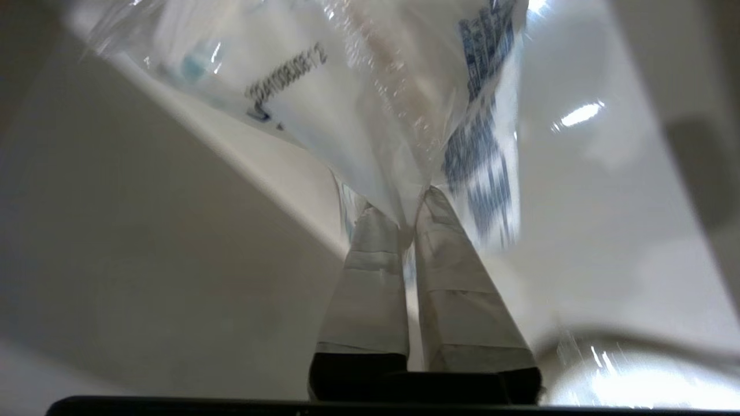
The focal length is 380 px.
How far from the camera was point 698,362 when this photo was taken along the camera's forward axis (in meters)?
0.332

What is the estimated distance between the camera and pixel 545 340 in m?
0.355

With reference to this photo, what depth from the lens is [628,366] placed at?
341mm

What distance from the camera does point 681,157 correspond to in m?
0.225

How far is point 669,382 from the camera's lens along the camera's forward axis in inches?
13.46

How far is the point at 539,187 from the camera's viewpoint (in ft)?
0.815

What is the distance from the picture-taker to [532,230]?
0.894 feet
